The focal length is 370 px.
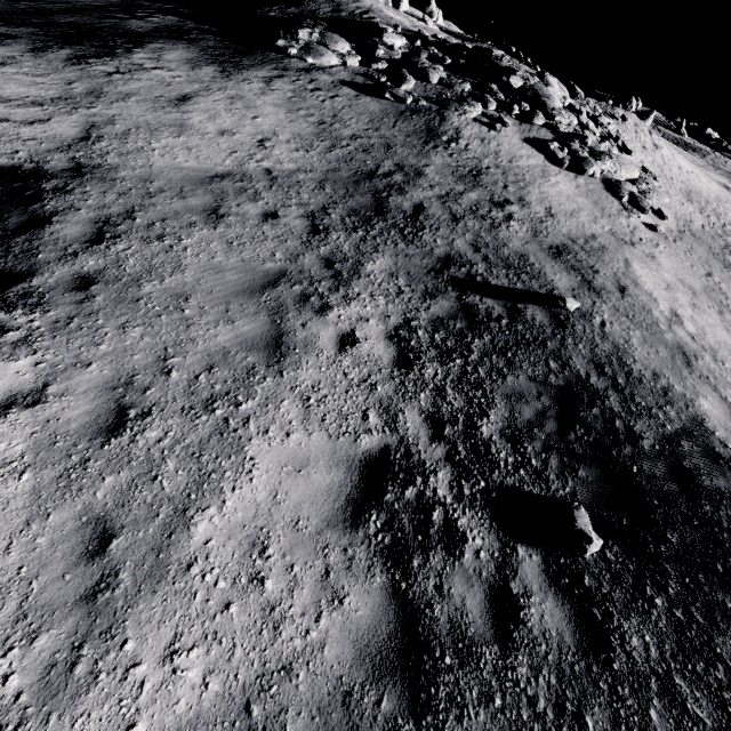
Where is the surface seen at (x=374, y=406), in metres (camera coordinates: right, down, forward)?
(0.12, 0.59, 5.32)

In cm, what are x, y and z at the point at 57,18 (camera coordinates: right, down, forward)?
(-1082, -1219, 1285)

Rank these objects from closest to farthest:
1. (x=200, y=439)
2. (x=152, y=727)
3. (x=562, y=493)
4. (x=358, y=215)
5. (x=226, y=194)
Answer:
(x=152, y=727)
(x=200, y=439)
(x=562, y=493)
(x=226, y=194)
(x=358, y=215)

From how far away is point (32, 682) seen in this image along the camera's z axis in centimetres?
267

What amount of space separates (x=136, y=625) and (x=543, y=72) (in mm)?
25018

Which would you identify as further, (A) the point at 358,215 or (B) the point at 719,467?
(A) the point at 358,215

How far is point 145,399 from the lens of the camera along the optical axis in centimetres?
448

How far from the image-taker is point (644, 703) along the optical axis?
3.58 meters

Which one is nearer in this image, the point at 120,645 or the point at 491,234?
the point at 120,645

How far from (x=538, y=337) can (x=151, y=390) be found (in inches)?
276

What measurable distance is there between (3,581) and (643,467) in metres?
7.99

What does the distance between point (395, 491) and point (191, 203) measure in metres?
7.30

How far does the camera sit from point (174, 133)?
955cm

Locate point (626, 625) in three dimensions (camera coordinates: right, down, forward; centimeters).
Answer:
(294, 293, 412)

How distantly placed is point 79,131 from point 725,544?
14.6 metres

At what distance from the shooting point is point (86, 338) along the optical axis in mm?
4938

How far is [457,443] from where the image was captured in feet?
17.6

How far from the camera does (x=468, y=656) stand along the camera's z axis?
353 cm

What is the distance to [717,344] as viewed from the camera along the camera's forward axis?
31.4 ft

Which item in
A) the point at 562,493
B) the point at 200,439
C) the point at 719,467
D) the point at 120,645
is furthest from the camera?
the point at 719,467

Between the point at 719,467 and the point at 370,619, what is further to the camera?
the point at 719,467

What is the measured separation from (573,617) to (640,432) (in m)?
3.79

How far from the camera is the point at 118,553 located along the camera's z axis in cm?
332
